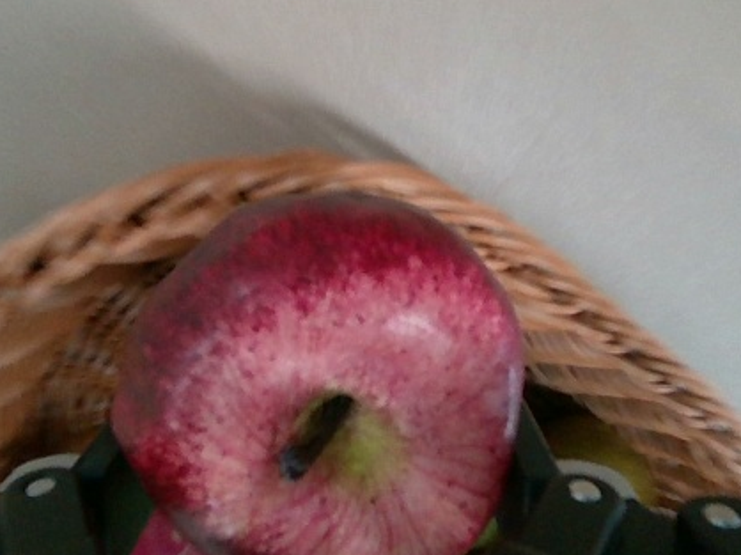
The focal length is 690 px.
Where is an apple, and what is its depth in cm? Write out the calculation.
Location: (316, 410)
Endpoints: (116, 394), (520, 394)
Size in the image = 520 − 116 = 404 px
Actual size ≈ 6.9 cm
Distance = focal length × actual size ÷ size in the image = 690 × 6.9 ÷ 404 = 11.8 cm
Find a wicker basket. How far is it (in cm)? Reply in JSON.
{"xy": [0, 378], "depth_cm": 20.4}
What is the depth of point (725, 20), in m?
0.264
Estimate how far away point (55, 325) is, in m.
0.211
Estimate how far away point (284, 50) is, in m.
0.236
